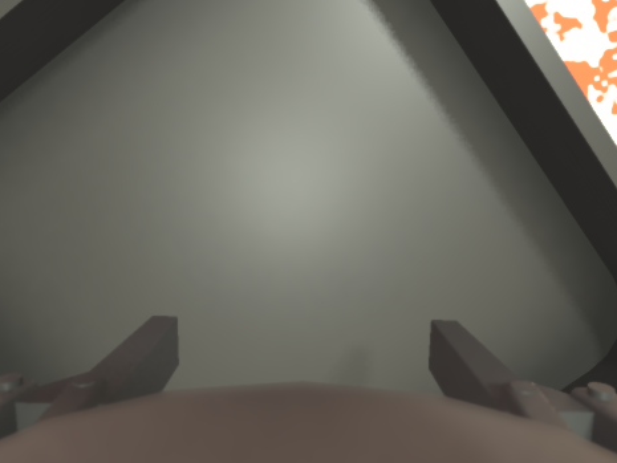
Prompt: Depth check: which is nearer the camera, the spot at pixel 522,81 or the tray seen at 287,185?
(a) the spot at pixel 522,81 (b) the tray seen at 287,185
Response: a

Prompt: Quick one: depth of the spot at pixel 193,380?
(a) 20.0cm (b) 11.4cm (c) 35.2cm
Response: a

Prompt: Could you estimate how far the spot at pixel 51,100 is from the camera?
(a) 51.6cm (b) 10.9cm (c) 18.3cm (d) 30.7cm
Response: c

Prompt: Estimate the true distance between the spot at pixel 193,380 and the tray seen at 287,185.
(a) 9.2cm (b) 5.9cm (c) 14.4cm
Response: a

